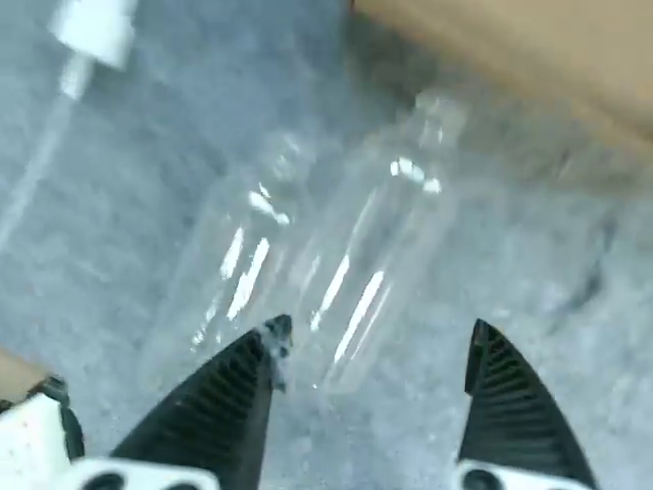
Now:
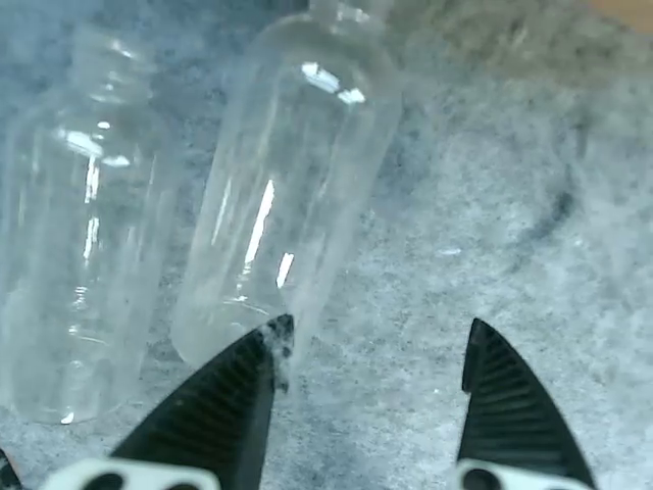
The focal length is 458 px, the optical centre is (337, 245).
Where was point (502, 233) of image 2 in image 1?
[543, 302]
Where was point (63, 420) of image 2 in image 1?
hidden
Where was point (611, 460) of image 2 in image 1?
out of view
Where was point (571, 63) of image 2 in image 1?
[603, 185]
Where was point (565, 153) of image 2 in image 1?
[595, 248]
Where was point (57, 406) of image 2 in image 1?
hidden
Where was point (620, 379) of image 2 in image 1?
[632, 433]
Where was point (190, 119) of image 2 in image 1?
[323, 196]
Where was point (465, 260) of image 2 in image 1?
[514, 321]
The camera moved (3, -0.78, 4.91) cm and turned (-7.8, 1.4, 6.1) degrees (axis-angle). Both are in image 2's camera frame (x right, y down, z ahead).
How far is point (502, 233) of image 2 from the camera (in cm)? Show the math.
Match in image 1: (543, 302)
Lens distortion: small
Without the rotation = (543, 302) rotated by (7.8, -1.4, -6.1) degrees = (530, 218)
Shift in x = 530 - 502 = 28 px
Pixels from centre = 530 - 337 = 193 px
Depth = (focal length × move right - pixels from centre × move ahead) / shift = (458 × 3 - 193 × 4.91) / 28 = (1374 - 947.63) / 28 = 426.37 / 28 = 15.2 cm
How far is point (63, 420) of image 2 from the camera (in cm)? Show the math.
Match in image 1: hidden, so can't triangulate
Depth by eye ≈ 18.6 cm
